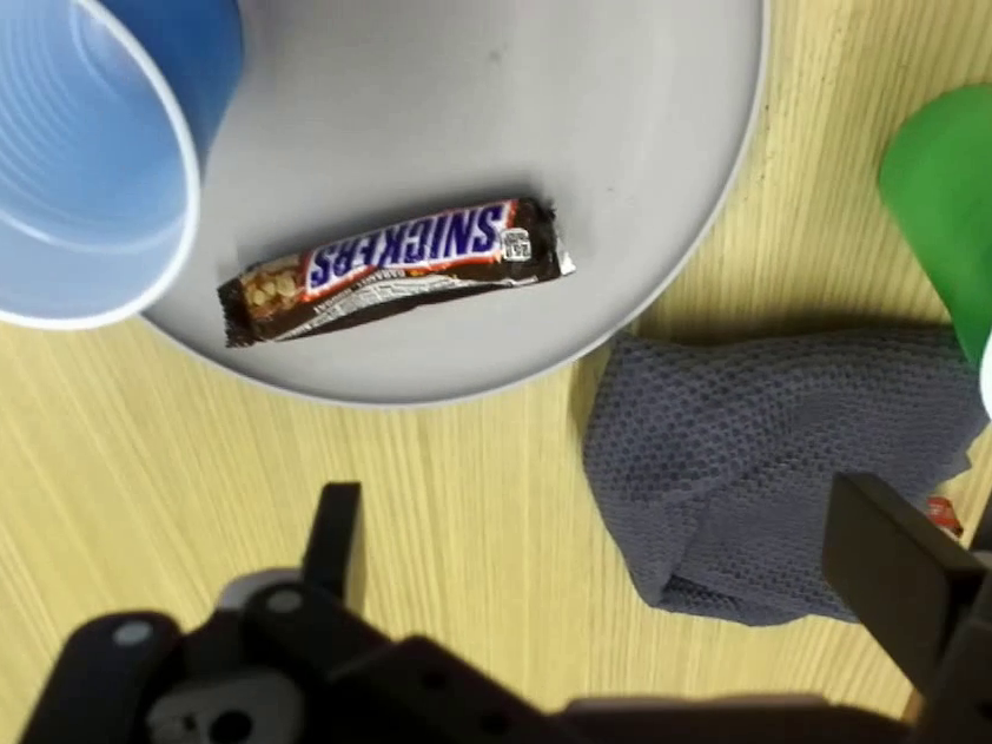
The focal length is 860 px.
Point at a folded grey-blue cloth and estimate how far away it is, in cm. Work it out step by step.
Pixel: (756, 473)
Edge pixels: (589, 486), (965, 470)
Apparent size = √((965 − 589)² + (486 − 470)²) = 376 px
Real size ≈ 17.6 cm
Depth = focal length × real size ÷ apparent size = 860 × 17.6 ÷ 376 = 40.3 cm
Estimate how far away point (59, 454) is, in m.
0.419
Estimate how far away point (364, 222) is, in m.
0.338
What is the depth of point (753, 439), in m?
0.335
